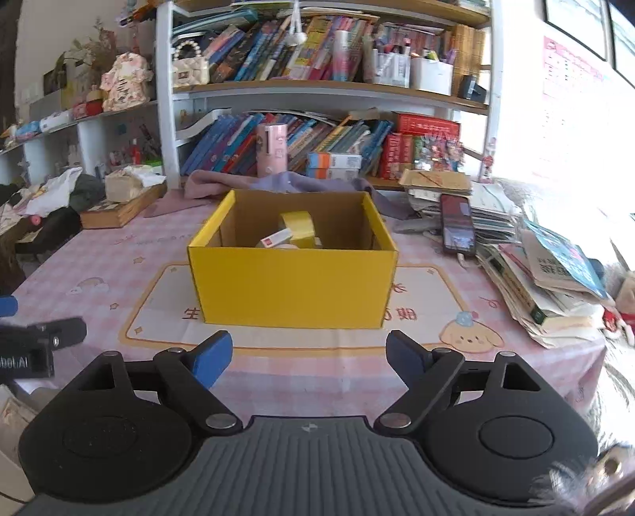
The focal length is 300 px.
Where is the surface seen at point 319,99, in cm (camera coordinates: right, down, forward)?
(3.5, -54.5, 87.1)

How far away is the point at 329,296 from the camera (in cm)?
35.1

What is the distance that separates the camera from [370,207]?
1.505 ft

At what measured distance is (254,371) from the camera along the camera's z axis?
32.3 centimetres

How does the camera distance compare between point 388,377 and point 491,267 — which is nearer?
point 388,377

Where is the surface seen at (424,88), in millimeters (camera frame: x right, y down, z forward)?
(310, -473, 651)

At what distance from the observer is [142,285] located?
449 mm

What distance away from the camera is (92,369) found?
2.52 inches

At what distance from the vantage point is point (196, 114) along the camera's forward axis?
36.89 inches

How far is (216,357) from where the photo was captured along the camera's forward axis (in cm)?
10.9

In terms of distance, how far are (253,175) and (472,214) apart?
63.4 cm

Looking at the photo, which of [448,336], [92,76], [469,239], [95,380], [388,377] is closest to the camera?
[95,380]

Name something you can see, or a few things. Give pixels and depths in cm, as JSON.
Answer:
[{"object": "yellow cardboard box", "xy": [294, 286], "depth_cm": 34.5}, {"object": "small white packet", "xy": [274, 240], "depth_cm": 41.6}]

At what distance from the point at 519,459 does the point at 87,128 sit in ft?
4.140

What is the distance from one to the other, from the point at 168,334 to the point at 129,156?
91.7cm

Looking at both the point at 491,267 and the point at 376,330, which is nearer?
the point at 376,330

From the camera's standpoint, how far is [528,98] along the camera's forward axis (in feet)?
2.761

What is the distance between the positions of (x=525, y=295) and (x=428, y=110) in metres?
0.806
